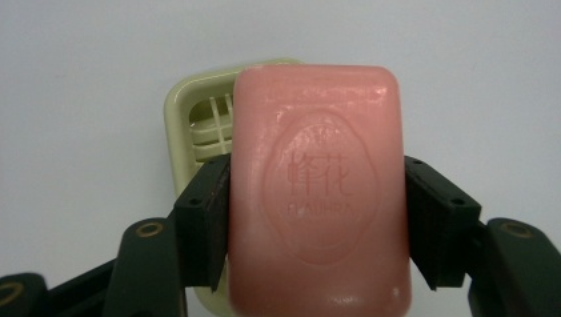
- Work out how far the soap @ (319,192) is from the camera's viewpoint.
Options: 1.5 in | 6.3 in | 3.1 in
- 3.1 in
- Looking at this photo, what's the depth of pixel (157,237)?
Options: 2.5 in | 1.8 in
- 2.5 in
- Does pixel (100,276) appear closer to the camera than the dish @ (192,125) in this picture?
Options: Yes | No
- Yes
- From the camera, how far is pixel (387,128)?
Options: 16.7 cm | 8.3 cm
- 8.3 cm
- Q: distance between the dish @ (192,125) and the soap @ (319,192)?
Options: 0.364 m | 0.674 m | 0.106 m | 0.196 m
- 0.106 m
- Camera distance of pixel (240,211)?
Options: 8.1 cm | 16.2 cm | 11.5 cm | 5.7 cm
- 8.1 cm
